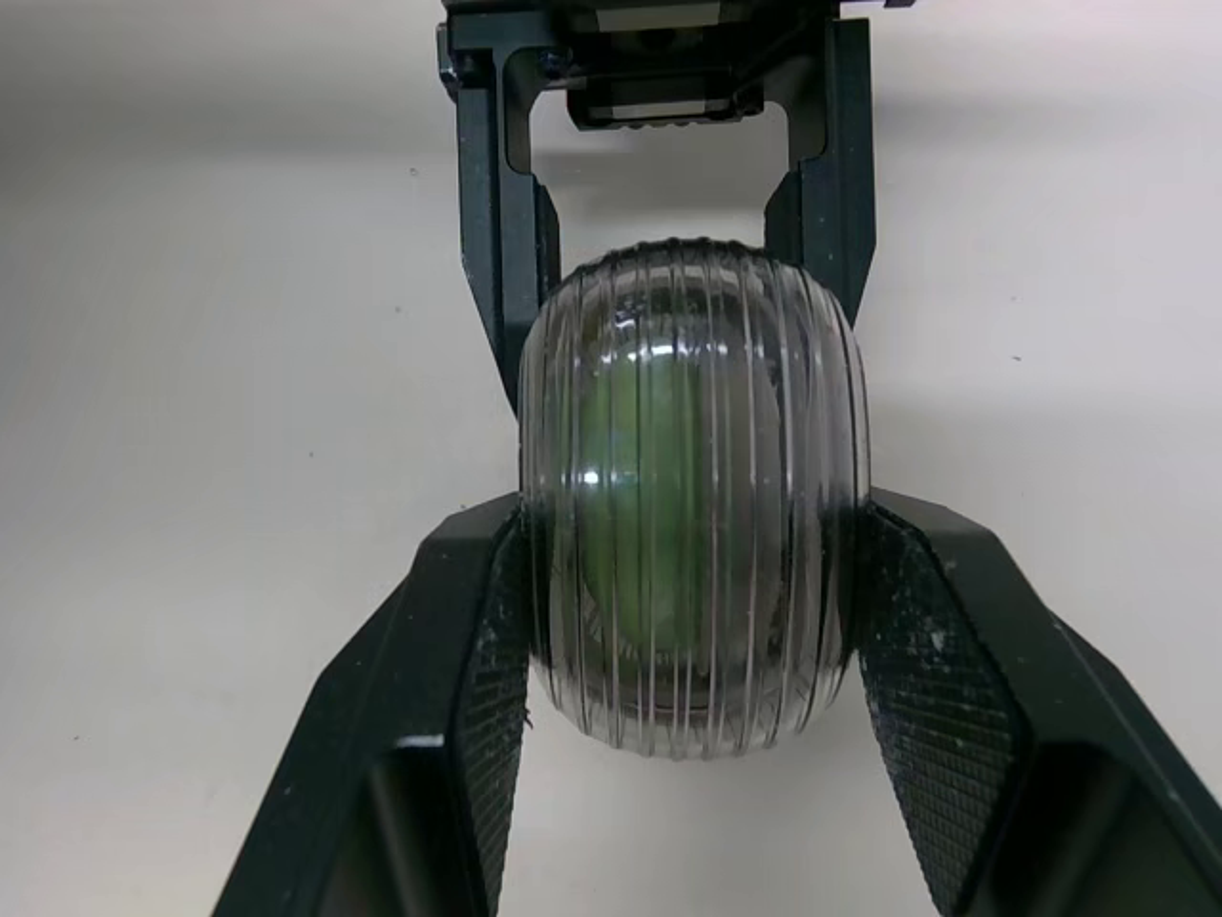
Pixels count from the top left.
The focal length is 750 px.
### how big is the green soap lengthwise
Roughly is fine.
approximately 3 cm

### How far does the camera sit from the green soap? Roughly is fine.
approximately 8 cm

